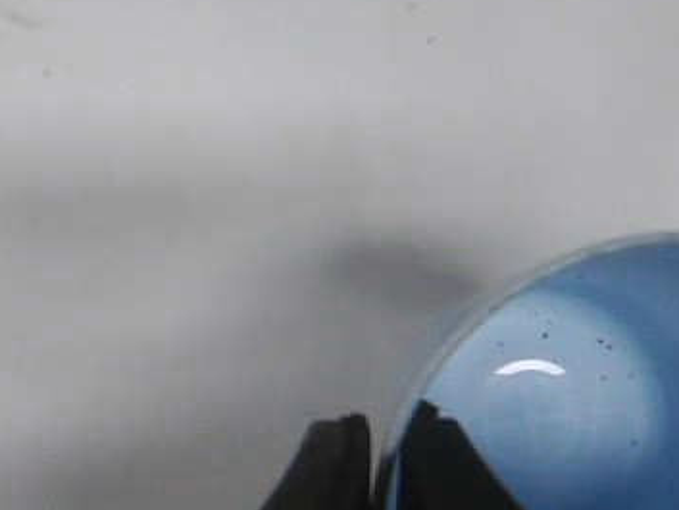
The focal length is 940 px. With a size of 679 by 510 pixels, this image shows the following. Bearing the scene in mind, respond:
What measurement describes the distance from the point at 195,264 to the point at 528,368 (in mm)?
78

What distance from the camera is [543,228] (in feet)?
0.775

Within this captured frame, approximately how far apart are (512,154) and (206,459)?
104mm

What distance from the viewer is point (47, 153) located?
0.205m

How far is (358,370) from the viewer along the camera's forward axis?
22.4 centimetres

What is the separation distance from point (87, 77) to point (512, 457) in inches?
4.72

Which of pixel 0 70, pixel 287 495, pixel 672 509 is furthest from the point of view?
pixel 0 70

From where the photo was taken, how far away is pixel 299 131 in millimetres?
219

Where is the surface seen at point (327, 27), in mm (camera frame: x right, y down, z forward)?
(-3, -53, 221)

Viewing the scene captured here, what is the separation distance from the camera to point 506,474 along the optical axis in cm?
18.7

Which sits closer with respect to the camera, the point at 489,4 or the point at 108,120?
the point at 108,120

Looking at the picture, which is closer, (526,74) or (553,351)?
(553,351)

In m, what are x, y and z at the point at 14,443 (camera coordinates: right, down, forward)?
(-0.069, 0.040, 0.204)

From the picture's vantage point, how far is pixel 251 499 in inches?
8.55

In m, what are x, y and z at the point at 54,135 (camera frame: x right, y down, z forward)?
(-0.061, -0.025, 0.205)

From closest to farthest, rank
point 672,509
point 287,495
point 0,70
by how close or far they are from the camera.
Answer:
point 287,495 < point 672,509 < point 0,70

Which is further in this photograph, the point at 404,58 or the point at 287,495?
the point at 404,58

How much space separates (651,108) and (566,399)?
95 millimetres

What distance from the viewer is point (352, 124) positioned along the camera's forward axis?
22.3 cm

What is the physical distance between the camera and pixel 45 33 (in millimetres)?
204

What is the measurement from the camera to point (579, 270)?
0.174 m

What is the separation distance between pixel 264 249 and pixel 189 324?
0.024 metres

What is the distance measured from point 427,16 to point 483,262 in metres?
0.061
